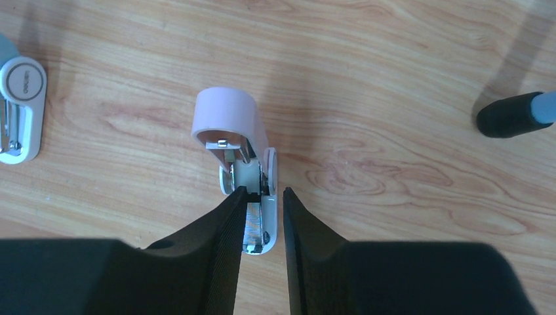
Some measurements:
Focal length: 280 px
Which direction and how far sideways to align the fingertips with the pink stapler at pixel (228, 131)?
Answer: Left by 13 millimetres
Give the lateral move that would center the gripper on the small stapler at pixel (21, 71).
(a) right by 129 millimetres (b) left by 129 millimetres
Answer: b
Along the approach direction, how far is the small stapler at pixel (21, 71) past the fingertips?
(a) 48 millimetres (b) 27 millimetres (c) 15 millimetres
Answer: a
